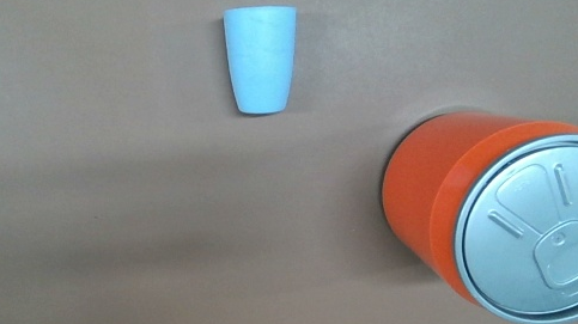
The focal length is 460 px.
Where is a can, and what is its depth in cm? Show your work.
Location: (512, 206)
Edges: (496, 315), (520, 119)
Apparent size = sqrt((520 - 496)^2 + (315 - 119)^2) = 197 px
True size: about 17.0 cm
Distance = focal length * true size / apparent size = 460 * 17.0 / 197 = 39.7 cm
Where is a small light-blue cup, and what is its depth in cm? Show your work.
Location: (260, 30)
Edges: (260, 6), (260, 112)
Apparent size = 112 - 6 = 106 px
True size: about 10.8 cm
Distance = focal length * true size / apparent size = 460 * 10.8 / 106 = 46.9 cm
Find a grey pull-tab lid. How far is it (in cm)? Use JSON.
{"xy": [543, 224], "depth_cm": 37.5}
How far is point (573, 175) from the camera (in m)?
0.365
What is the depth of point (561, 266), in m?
0.386
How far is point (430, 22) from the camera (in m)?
0.521
